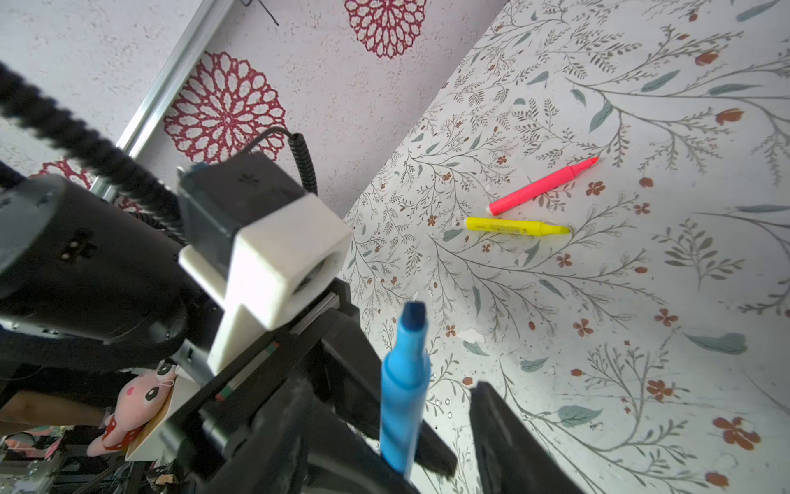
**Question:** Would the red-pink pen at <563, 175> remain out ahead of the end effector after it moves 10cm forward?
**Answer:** yes

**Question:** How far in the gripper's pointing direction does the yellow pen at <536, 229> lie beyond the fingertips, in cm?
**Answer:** 20.7cm

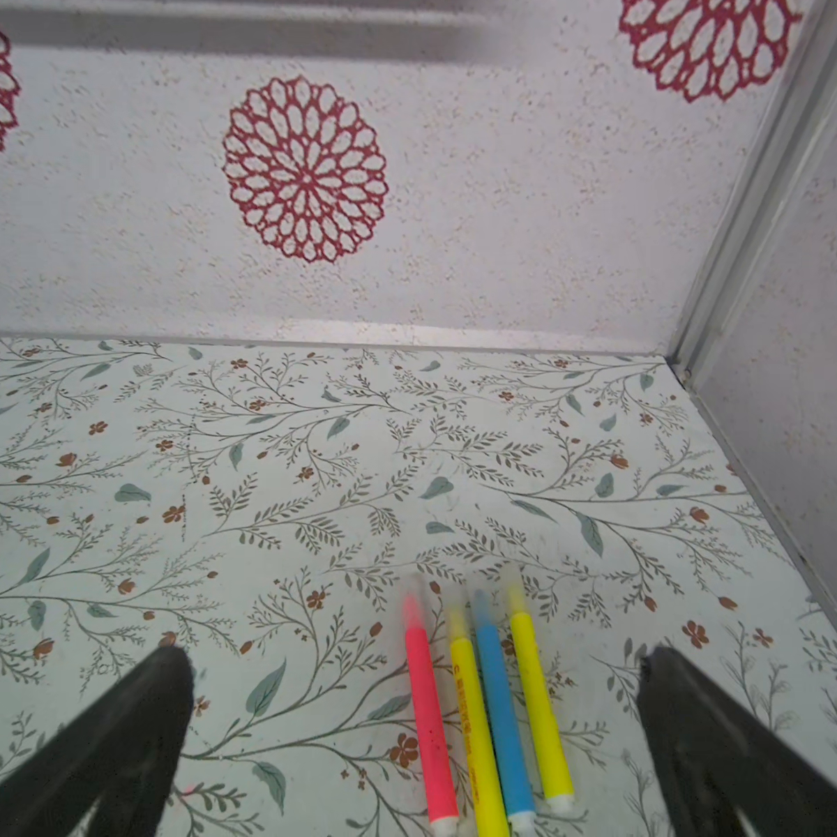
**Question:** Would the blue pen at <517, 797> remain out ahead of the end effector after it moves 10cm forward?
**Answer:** no

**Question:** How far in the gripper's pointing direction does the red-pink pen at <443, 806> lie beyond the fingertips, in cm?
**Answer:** 6.5cm

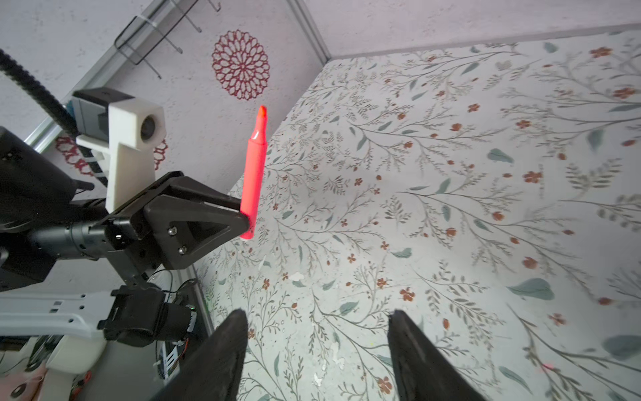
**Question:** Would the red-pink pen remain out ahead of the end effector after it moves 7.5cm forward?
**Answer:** yes

